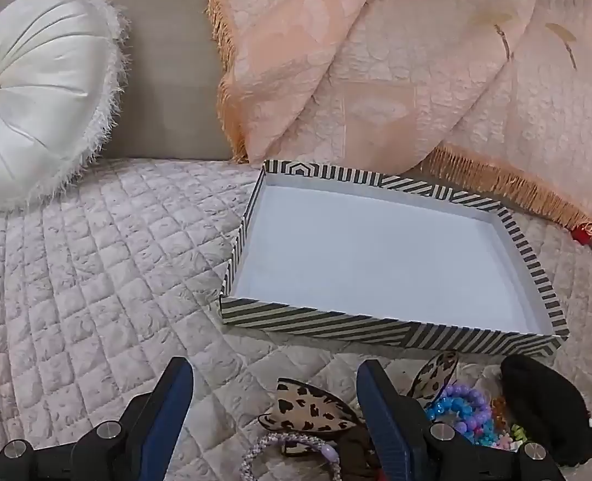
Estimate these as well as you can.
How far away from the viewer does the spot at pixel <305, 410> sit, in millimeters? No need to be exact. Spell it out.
One hundred seventy-six millimetres.
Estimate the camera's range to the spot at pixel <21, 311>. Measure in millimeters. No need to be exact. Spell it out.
Two hundred forty-two millimetres.
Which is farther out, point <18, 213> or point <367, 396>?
Point <18, 213>.
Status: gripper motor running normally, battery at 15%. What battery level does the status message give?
The status message gives a battery level of 15%.
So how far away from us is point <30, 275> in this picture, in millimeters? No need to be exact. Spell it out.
Two hundred eighty-one millimetres.
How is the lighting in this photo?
Soft and fairly even
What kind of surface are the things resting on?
They are resting on a pale quilted fabric cover, which looks like that of a sofa or bed.
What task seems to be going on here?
The gripper seems to be picking up hair accessories, perhaps to put them in the empty box.
